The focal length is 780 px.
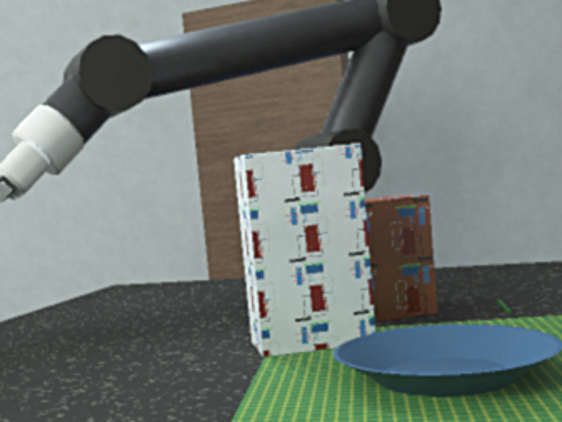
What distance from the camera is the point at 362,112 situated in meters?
0.919

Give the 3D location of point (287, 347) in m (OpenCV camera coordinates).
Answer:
(0.006, 0.118, 0.672)

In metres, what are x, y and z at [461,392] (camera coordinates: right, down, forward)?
(0.116, 0.117, 0.508)

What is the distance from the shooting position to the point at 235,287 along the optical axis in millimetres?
1138

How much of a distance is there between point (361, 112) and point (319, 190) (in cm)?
26.8

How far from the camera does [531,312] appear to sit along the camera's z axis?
0.770m

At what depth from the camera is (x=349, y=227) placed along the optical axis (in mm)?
679

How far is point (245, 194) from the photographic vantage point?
0.673 m

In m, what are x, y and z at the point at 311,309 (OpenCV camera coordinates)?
(0.026, 0.085, 0.675)

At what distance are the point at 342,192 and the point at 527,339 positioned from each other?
0.194 m

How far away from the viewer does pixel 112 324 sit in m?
0.910

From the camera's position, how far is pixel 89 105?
78.9 centimetres

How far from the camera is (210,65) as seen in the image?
33.43 inches

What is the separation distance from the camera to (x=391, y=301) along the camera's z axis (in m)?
0.789
